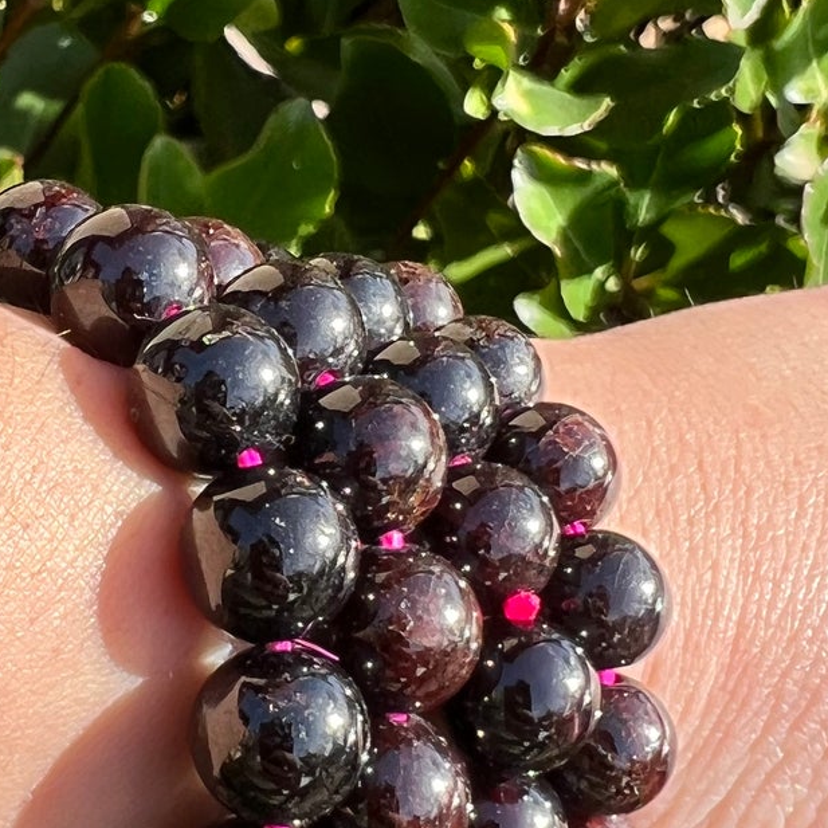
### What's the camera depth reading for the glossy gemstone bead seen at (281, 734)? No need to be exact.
approximately 19 centimetres

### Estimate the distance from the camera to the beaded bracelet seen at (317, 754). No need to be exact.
approximately 19 centimetres

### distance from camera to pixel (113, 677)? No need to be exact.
approximately 21 centimetres

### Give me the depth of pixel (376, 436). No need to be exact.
approximately 20 centimetres

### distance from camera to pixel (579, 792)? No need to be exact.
approximately 21 centimetres

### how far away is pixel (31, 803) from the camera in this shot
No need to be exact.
approximately 20 centimetres

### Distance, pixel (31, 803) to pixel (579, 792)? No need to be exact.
approximately 4 centimetres

